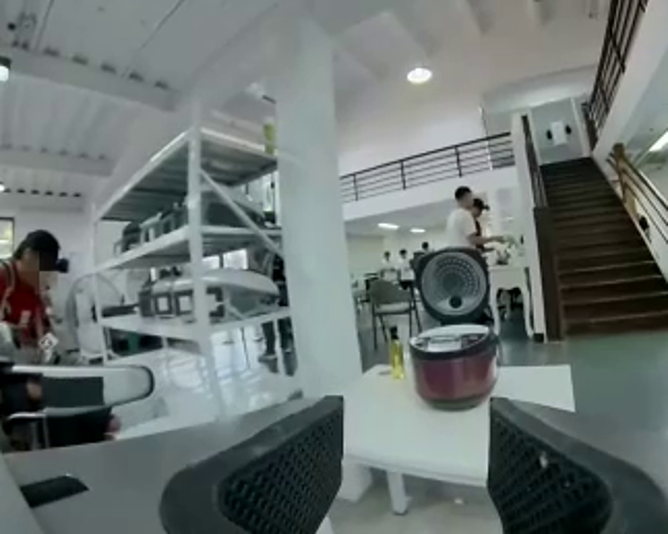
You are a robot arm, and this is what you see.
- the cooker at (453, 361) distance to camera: 2.4 feet
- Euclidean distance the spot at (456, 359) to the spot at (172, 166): 5.4 feet
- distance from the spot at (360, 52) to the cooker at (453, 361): 21.2 feet
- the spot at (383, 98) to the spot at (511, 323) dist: 19.0 feet
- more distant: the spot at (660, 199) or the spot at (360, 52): the spot at (360, 52)
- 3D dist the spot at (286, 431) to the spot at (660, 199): 12.8 feet
